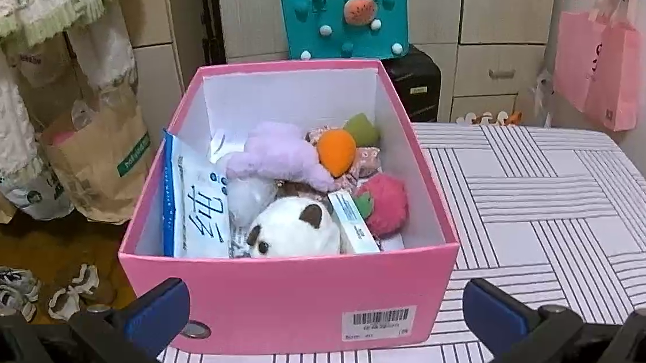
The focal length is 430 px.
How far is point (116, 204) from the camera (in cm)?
110.3
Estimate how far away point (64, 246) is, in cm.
125.7
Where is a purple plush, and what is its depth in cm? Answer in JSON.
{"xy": [276, 153], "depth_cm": 39.9}
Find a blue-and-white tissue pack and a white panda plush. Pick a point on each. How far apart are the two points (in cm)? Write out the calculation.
Blue-and-white tissue pack: pixel (193, 192), depth ≈ 33.3 cm
White panda plush: pixel (292, 228), depth ≈ 30.7 cm
Gap in the image plane ≈ 8.5 cm
Depth gap = 33.3 - 30.7 = 2.6 cm
Distance = √(gap in the image plane² + depth gap²) = √(8.5² + 2.6²) = 8.9 cm
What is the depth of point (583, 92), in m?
0.99
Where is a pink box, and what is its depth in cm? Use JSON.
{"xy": [292, 305], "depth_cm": 25.6}
